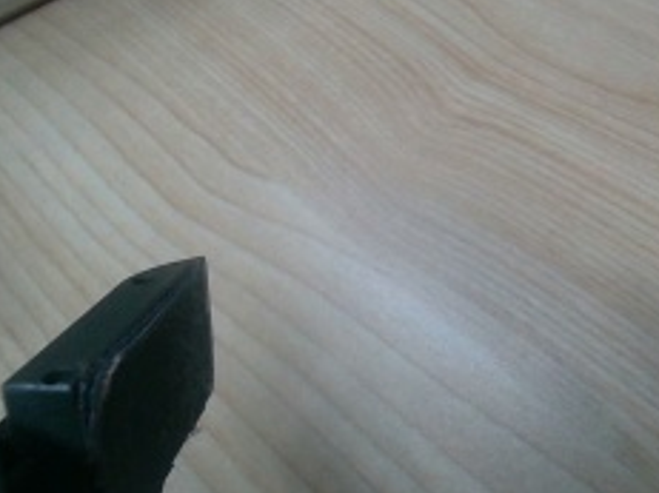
The direct distance between the surface at (557,212) and the surface at (571,437) works out to 5 cm.
Checking the surface at (571,437) against the surface at (32,84), the one with less depth is the surface at (571,437).
In camera coordinates, the surface at (557,212) has a depth of 14 cm.
